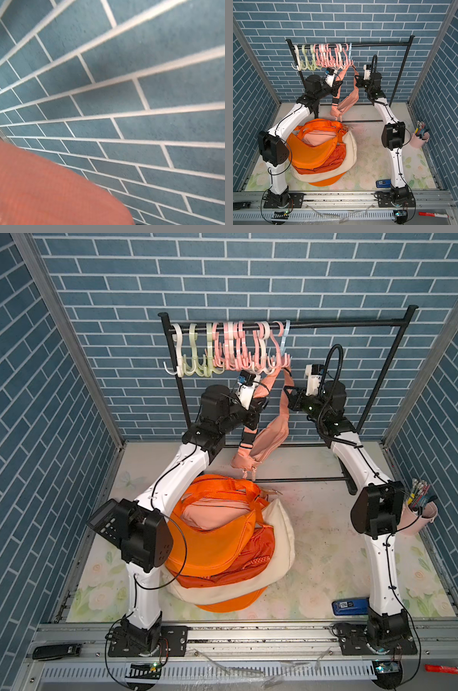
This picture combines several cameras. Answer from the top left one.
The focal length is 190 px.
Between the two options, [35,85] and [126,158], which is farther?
[35,85]

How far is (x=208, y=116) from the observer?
0.166m

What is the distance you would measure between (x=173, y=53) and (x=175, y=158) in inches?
4.72

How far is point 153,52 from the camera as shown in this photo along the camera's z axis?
0.167 meters

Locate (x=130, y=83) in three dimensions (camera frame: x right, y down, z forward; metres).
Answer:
(0.020, -0.028, 0.203)

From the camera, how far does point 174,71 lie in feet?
0.536

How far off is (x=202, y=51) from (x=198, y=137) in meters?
0.081

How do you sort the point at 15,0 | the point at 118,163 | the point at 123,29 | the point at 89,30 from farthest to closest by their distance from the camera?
the point at 118,163
the point at 15,0
the point at 89,30
the point at 123,29

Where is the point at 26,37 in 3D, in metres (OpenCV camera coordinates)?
(-0.114, -0.092, 0.276)

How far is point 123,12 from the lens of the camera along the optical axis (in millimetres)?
165

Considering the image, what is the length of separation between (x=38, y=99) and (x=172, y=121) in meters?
0.259

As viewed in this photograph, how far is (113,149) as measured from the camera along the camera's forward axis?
0.987ft

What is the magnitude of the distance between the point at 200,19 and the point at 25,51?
251 mm

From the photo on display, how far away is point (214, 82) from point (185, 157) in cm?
9.5

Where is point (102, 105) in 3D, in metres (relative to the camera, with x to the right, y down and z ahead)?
(-0.012, -0.008, 0.257)

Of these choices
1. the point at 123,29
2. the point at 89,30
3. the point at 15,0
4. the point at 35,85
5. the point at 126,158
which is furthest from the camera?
the point at 35,85

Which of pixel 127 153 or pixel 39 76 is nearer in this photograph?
pixel 127 153

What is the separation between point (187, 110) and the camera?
0.177 meters

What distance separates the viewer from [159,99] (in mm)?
190

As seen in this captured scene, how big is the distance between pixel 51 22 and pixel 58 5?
0.083 feet

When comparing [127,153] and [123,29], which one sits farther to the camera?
[127,153]

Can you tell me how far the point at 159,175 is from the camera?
26.2cm

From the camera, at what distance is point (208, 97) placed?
6.15 inches
